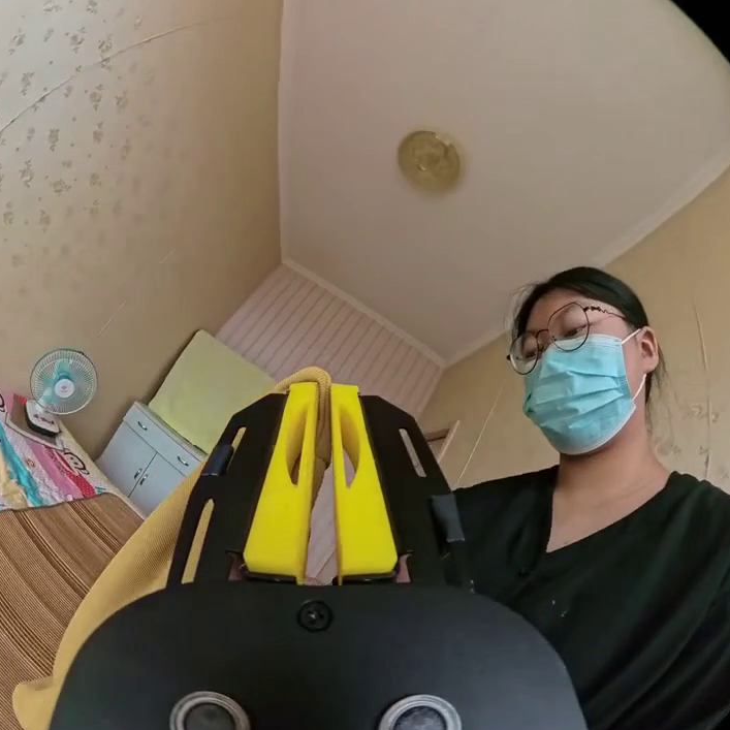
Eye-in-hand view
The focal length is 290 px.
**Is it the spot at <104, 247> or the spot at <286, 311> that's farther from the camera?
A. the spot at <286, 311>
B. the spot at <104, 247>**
A

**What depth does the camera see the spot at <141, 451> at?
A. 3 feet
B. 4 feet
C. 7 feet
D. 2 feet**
C

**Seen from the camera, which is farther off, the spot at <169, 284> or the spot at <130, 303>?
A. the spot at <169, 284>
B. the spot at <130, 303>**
A

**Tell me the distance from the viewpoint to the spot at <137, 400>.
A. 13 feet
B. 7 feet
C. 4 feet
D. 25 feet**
B

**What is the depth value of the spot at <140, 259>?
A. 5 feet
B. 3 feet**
A

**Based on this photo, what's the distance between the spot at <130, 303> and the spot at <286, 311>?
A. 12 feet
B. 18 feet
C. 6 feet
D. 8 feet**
C

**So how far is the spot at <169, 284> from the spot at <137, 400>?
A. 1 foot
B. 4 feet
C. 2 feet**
B

